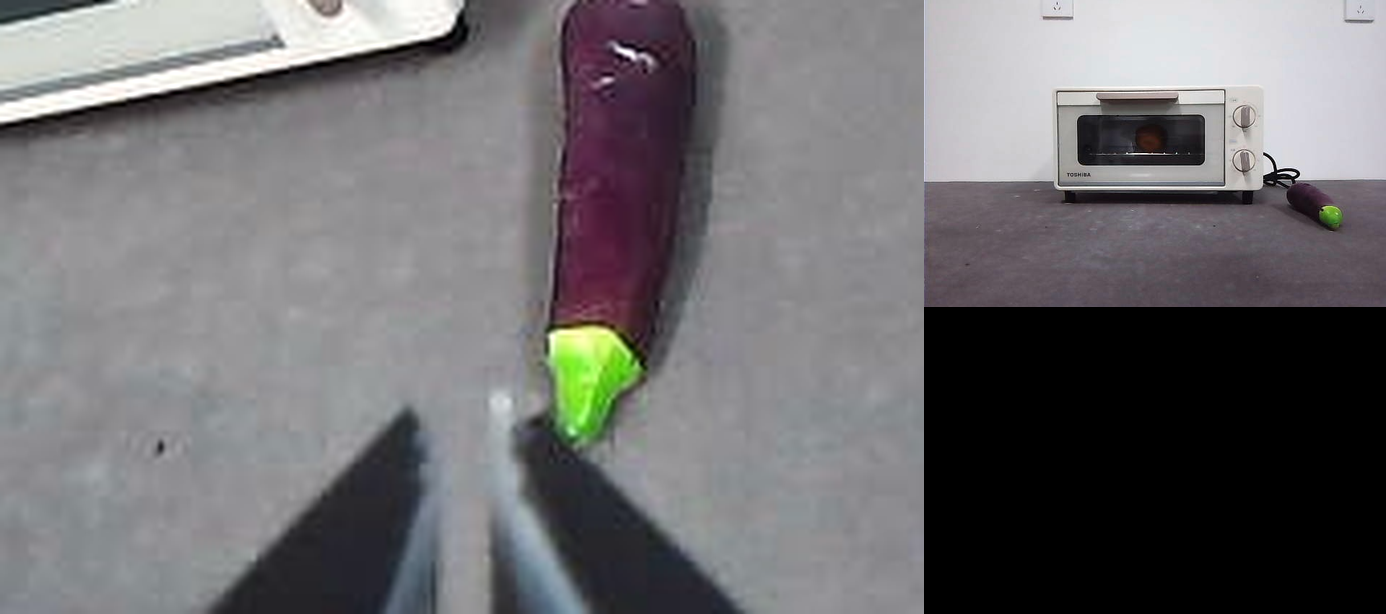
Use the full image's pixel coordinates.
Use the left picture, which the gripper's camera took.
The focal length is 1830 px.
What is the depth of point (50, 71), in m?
0.66
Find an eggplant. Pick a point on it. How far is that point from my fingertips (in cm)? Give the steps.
Where the fingertips would meet: at (482, 452), depth: about 13.4 cm
Eggplant: at (616, 152), depth: about 55.1 cm
Ahead = object depth - fingertip depth = 55.1 - 13.4 = 41.7 cm
Right of the fingertips: about 4.0 cm
Down from the fingertips: about -1.0 cm
Straight-line distance = sqrt(ahead^2 + right^2 + down^2) = sqrt(41.7^2 + 4.0^2 + (-1.0)^2) = 41.9 cm
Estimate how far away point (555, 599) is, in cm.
9.9
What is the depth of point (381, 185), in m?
0.63
